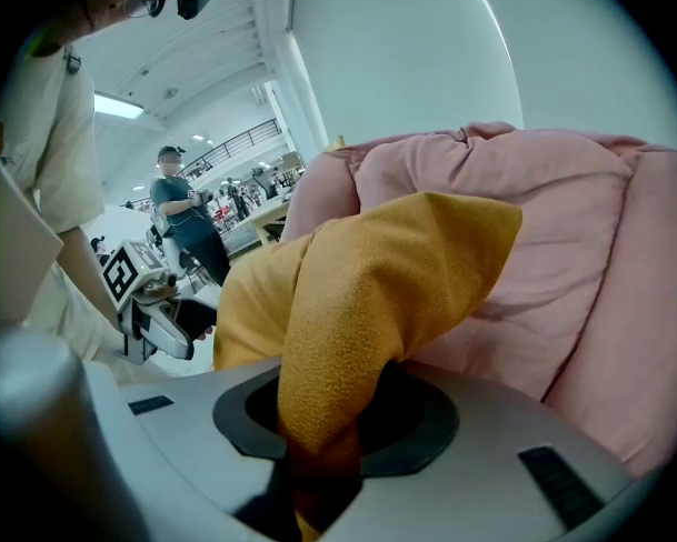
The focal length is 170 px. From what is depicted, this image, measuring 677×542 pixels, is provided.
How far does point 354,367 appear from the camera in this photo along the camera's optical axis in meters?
0.06

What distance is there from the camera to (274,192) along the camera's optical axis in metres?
3.13

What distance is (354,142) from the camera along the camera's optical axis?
1.12 metres

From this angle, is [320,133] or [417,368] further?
[320,133]

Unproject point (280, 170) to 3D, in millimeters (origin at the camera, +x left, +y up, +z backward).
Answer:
(1247, 2150, -3186)

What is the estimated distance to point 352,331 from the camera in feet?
0.22

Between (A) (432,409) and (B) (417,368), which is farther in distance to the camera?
(B) (417,368)

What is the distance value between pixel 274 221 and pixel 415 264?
1144mm

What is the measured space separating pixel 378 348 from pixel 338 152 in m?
0.37

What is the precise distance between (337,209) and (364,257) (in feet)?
0.80

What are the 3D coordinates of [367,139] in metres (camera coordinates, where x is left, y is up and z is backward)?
(-0.191, 0.892, -0.953)

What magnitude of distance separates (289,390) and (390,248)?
3.17 inches

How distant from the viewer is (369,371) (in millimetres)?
65

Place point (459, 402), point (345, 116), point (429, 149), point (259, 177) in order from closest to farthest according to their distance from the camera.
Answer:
point (459, 402), point (429, 149), point (345, 116), point (259, 177)

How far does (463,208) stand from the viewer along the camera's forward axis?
3.28 inches

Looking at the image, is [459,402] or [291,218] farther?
[291,218]

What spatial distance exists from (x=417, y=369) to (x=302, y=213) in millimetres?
304

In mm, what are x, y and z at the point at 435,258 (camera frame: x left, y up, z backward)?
(-52, 7, -82)

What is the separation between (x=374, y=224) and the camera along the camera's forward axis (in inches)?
3.47

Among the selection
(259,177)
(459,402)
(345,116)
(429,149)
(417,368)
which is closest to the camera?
(459,402)

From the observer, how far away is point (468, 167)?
0.13 m

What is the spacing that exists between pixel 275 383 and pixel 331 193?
0.30 metres

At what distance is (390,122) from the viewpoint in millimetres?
682
